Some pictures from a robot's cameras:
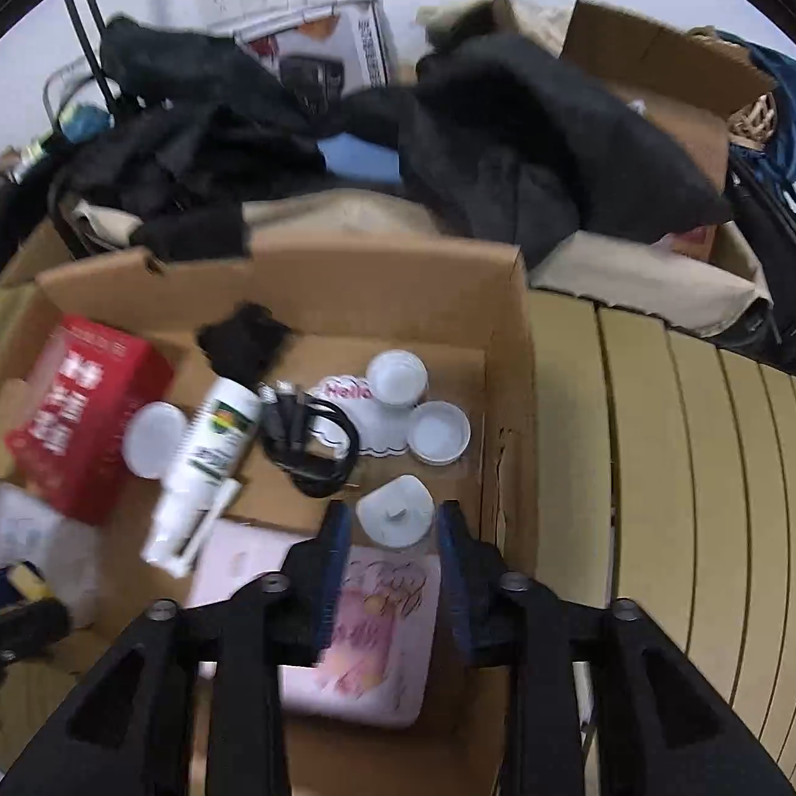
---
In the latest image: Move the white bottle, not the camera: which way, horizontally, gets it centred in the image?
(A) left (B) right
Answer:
(B)
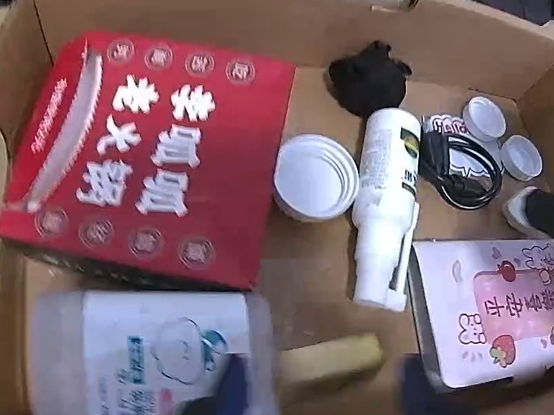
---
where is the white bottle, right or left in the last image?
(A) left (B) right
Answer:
(B)
